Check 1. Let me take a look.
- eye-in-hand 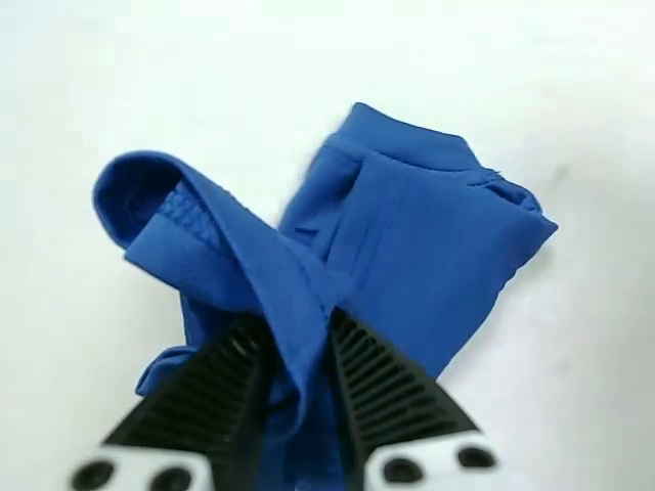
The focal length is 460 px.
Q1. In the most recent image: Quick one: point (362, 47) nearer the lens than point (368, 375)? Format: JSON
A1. {"value": false}

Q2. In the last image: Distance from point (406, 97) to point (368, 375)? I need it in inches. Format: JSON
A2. {"value_in": 6.5}

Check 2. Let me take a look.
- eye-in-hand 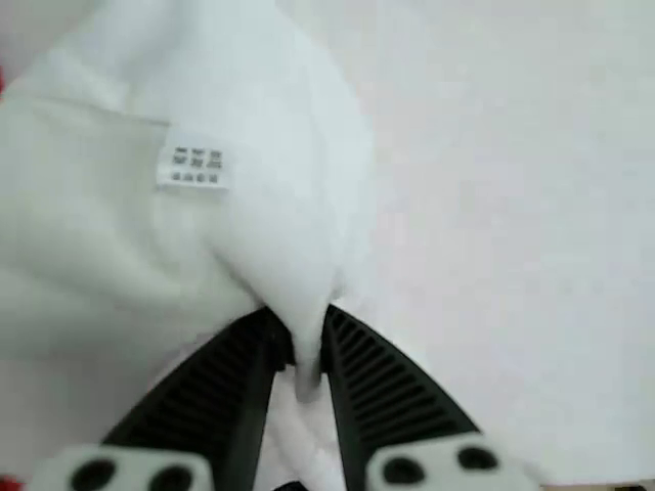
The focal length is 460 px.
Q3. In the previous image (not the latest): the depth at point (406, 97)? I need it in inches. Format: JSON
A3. {"value_in": 8.9}

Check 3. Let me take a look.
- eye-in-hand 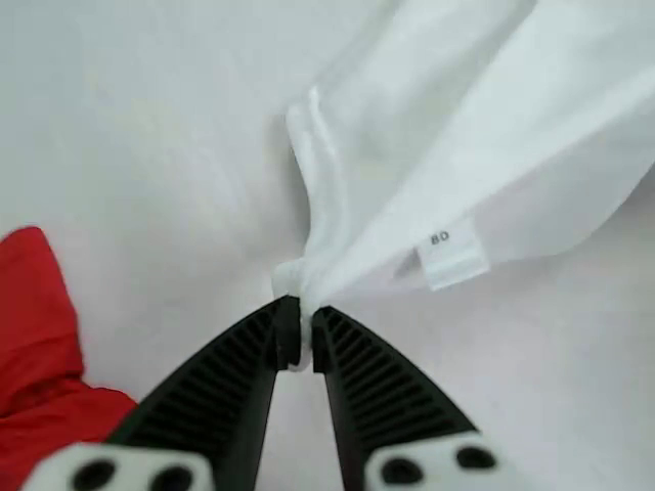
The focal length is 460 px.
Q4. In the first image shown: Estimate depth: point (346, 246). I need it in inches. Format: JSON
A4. {"value_in": 7.4}

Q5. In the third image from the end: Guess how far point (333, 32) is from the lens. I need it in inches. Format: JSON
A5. {"value_in": 9.3}

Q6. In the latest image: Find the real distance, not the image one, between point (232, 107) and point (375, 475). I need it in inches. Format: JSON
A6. {"value_in": 9.3}

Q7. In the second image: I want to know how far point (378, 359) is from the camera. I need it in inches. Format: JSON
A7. {"value_in": 4.5}

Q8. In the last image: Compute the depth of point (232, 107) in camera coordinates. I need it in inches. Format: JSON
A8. {"value_in": 10.5}

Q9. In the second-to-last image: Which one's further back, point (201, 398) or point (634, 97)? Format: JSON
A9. {"value": "point (634, 97)"}

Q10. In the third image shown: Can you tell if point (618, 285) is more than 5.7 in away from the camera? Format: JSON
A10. {"value": true}

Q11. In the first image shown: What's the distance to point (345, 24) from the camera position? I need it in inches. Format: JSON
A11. {"value_in": 9.2}

